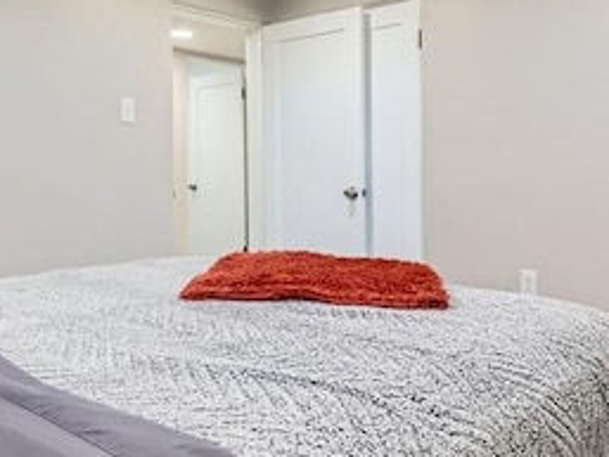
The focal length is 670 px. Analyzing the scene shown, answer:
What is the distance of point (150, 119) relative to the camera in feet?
11.5

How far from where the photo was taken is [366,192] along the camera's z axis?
383 centimetres

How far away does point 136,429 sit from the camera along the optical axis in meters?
0.78

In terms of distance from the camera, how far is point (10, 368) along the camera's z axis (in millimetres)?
1053

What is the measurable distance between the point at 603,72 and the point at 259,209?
216 centimetres

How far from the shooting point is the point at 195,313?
59.6 inches

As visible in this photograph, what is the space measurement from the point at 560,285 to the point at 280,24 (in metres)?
2.18

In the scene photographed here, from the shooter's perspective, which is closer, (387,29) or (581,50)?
(581,50)

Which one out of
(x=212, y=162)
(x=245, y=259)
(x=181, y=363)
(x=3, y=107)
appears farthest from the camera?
(x=212, y=162)

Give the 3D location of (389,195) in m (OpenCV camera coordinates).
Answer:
(0.47, -0.20, 3.77)

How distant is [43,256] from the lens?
3.07 meters

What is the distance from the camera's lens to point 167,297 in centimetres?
171

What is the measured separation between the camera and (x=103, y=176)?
10.8 feet

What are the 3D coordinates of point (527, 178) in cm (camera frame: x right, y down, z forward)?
(106, -25, 323)

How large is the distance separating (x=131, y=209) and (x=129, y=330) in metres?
2.17

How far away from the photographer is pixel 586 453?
3.80 feet

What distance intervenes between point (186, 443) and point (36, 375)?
408 mm

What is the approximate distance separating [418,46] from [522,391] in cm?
278

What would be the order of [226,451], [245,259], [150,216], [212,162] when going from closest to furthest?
1. [226,451]
2. [245,259]
3. [150,216]
4. [212,162]

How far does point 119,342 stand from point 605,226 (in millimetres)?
2446

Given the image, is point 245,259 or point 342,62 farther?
point 342,62

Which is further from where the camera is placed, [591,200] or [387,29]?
[387,29]

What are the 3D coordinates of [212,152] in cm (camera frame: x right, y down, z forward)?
(-78, -65, 559)
